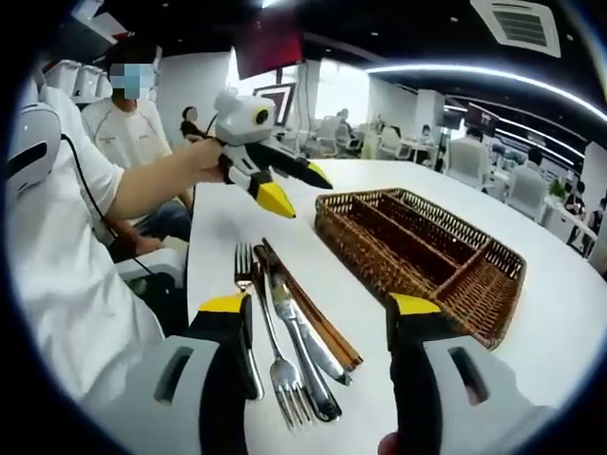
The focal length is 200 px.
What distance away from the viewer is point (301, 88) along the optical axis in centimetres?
358.3

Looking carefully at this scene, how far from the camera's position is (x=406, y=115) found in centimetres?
450.2

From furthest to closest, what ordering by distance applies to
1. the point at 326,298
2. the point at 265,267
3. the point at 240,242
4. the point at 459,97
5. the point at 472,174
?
the point at 459,97 > the point at 472,174 > the point at 240,242 > the point at 265,267 > the point at 326,298

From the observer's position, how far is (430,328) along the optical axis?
0.069m

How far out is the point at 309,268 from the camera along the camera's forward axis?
27.2cm

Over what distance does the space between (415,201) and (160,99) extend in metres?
4.345

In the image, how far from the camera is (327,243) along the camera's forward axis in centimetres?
32.4

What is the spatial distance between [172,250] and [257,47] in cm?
95.9

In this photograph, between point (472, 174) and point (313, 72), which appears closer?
point (472, 174)

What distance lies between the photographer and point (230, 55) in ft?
8.874

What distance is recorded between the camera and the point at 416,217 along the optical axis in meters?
0.341

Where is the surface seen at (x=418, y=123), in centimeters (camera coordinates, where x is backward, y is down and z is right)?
(-430.6, -280.2, 312.5)

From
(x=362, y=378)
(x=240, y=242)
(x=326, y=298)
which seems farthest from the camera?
(x=240, y=242)

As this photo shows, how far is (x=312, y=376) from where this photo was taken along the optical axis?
0.141m

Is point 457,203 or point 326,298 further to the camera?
point 457,203

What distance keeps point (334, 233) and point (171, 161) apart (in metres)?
0.281

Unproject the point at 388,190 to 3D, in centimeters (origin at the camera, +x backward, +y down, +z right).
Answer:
(-42.4, -8.3, 19.2)

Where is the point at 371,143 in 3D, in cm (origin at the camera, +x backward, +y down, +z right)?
(-353.5, -163.1, 133.2)

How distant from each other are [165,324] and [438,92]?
6292 mm

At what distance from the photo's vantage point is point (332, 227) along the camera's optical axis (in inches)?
12.13

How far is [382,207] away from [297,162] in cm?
22.9

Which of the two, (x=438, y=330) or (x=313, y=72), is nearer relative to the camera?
(x=438, y=330)

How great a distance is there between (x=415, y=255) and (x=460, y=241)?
0.096 meters
